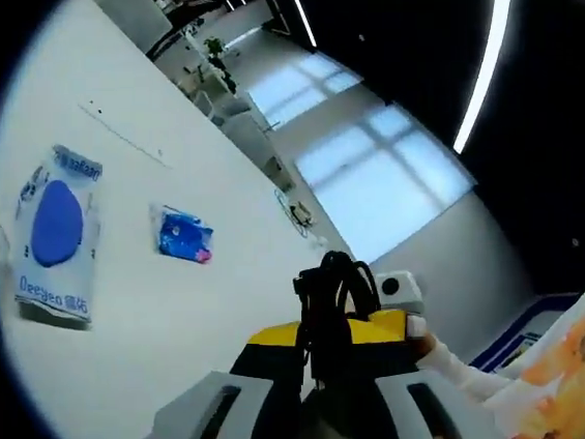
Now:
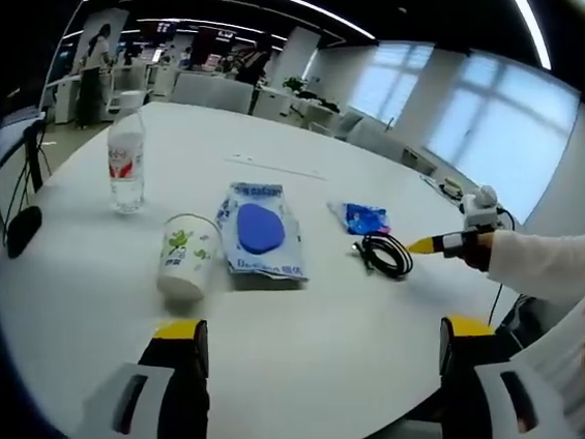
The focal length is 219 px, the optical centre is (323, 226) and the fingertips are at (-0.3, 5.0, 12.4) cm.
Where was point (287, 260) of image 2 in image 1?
[74, 285]
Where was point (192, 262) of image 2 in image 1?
out of view
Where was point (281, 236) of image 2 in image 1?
[76, 243]
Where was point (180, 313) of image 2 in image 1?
out of view
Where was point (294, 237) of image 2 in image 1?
[88, 250]
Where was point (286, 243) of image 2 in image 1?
[78, 257]
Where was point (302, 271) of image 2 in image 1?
[88, 307]
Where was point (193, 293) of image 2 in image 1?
out of view
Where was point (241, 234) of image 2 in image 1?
[36, 228]
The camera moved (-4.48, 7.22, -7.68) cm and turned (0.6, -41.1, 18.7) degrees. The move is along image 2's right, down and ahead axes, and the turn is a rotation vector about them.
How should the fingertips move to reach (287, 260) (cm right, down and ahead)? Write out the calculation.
Same point in image 1: (74, 285)
Lens distortion: too large to triangulate
Depth ≈ 30.3 cm
Right of the camera ≈ -5.2 cm
Down from the camera ≈ 4.8 cm
From the fingertips = (right, down, depth) - fingertips = (-5.2, 4.8, 30.3) - (-0.3, 5.0, 12.4) = (-4.9, -0.2, 17.9) cm
Between the fingers? no
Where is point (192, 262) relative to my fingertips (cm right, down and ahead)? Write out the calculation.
Same point in image 1: out of view, so can't triangulate
Depth ≈ 18.1 cm
Right of the camera ≈ -12.5 cm
Down from the camera ≈ 3.5 cm
From the fingertips = (right, down, depth) - fingertips = (-12.5, 3.5, 18.1) - (-0.3, 5.0, 12.4) = (-12.2, -1.5, 5.7) cm
Between the fingers? no
